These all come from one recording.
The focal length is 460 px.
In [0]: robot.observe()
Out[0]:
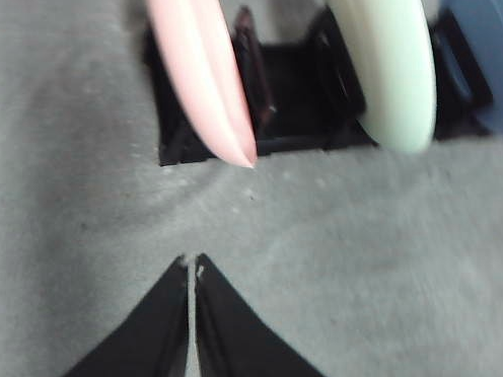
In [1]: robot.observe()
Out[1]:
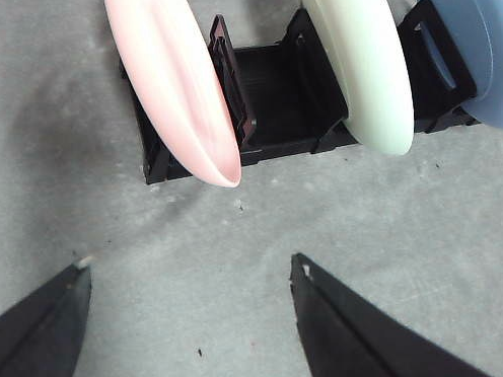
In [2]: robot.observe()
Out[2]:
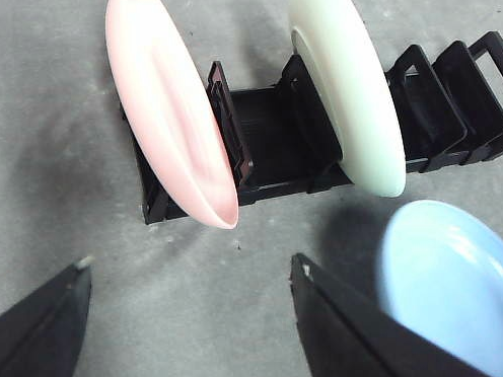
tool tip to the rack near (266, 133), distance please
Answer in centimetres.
35 cm
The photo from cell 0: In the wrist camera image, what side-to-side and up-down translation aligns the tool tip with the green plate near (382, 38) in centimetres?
right: 12 cm and up: 4 cm
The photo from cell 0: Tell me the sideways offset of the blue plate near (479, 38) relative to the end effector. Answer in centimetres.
right: 25 cm
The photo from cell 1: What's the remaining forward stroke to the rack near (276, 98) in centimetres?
33 cm
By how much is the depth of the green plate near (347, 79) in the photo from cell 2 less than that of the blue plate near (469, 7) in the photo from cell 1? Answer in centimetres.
7 cm
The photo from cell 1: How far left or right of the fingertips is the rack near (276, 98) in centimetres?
right: 8 cm
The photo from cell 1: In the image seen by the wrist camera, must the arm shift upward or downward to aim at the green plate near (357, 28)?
up
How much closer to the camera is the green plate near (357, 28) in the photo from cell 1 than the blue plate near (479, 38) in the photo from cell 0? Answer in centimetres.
12 cm
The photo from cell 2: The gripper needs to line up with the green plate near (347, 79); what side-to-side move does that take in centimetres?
right: 10 cm
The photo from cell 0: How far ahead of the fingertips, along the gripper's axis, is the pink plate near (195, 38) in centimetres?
16 cm
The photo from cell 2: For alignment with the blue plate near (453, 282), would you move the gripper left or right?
right
